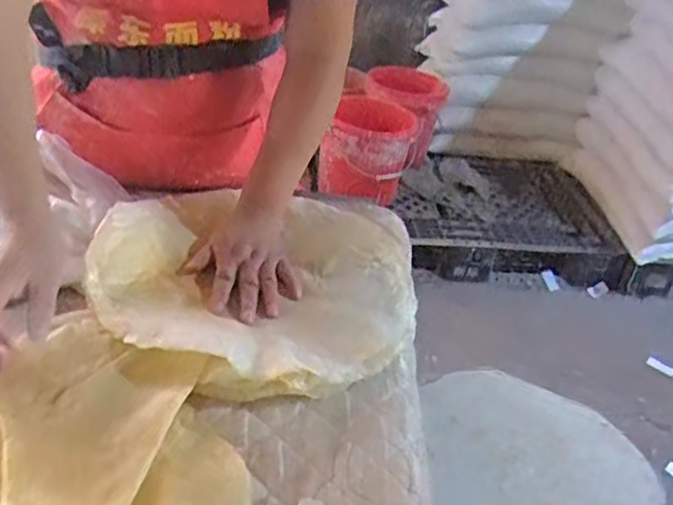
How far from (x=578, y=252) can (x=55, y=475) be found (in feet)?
6.216

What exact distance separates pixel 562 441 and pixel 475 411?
0.151 m

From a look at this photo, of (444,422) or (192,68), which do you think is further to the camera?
(444,422)

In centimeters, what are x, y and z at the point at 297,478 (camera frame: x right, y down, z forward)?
(-3.4, 19.3, 57.9)

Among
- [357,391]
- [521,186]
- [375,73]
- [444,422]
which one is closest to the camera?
[357,391]

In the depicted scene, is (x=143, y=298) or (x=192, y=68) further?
(x=192, y=68)

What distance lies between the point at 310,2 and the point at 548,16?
1411mm

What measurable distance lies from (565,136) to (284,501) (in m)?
2.273

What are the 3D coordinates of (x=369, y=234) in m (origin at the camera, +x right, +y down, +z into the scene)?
(0.042, -0.022, 0.851)

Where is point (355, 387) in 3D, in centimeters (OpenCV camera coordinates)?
(1.8, 13.3, 66.8)

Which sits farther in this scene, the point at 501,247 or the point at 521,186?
the point at 521,186

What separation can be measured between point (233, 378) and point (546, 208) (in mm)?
1723

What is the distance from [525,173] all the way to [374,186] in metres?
0.693

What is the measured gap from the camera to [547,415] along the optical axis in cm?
108.0

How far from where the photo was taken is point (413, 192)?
210.7 centimetres

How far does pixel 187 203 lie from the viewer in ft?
2.816

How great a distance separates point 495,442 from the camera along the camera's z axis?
100.9 centimetres

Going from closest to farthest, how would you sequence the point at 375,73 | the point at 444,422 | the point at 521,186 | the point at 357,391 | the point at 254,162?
1. the point at 357,391
2. the point at 254,162
3. the point at 444,422
4. the point at 375,73
5. the point at 521,186

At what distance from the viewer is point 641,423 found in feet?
5.853

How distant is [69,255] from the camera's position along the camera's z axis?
28.95 inches

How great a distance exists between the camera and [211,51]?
79.9 centimetres

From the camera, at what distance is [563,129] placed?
2.591 meters

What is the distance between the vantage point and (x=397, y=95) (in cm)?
193.8
